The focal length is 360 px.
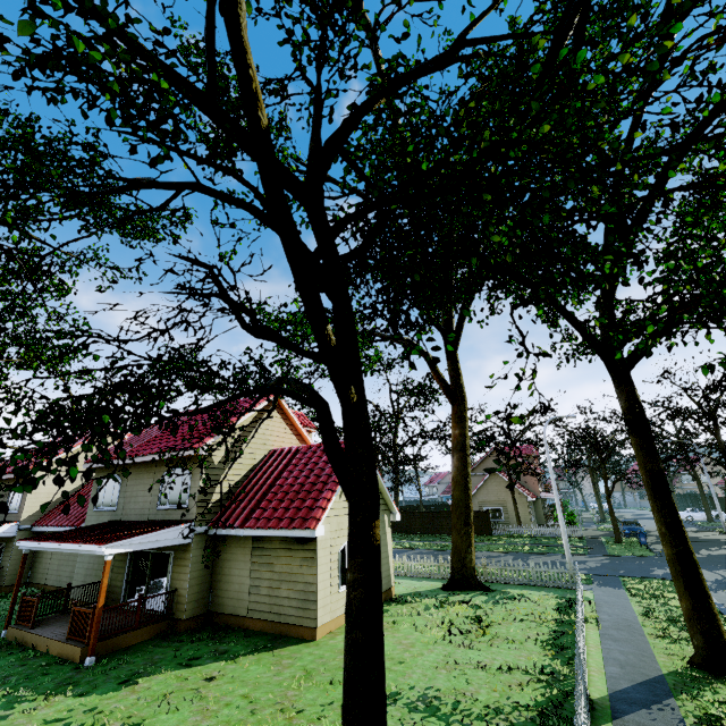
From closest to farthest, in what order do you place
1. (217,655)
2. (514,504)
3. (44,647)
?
(217,655) → (44,647) → (514,504)

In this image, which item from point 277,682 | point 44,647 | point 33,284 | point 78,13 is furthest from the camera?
point 44,647

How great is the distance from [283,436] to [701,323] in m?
17.0

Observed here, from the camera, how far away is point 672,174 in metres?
4.40

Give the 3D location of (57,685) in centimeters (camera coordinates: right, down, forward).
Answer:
(-789, 833, 937)

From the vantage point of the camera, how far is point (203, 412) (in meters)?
4.97

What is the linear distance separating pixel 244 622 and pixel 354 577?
39.9 ft

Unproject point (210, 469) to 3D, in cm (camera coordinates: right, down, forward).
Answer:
(-636, 442, 1512)

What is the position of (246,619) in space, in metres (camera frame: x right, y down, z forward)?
(-4.16, 9.20, 13.00)

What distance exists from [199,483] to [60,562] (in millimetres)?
12499

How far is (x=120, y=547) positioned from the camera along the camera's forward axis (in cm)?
1173

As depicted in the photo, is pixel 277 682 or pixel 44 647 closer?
pixel 277 682

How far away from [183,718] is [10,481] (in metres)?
23.8

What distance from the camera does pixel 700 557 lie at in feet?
75.9

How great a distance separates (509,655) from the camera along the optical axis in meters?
10.1

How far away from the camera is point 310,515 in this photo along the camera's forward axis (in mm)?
12781

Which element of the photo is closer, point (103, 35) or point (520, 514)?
point (103, 35)

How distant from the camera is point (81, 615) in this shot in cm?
1148

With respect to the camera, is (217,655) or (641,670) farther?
(217,655)

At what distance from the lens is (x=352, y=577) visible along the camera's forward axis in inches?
156

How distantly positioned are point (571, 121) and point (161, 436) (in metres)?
19.6

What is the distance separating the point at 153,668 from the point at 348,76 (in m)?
15.0

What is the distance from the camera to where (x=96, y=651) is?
1106 centimetres
